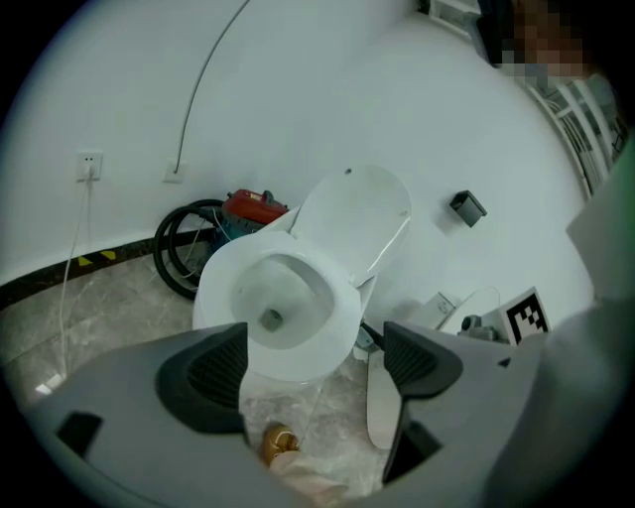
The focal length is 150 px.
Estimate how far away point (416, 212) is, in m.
0.717
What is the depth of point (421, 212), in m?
0.709
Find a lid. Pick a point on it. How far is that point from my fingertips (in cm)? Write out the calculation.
Where the fingertips would meet: pixel (327, 320), depth ~ 11.0 cm
Lid: pixel (355, 215), depth ~ 50.6 cm
Ahead = object depth - fingertip depth = 50.6 - 11.0 = 39.6 cm
Right of the fingertips ~ 12.5 cm
Down from the fingertips ~ -18.0 cm
Distance = sqrt(ahead**2 + right**2 + down**2) = sqrt(39.6**2 + 12.5**2 + (-18.0)**2) = 45.3 cm
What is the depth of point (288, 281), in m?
0.502
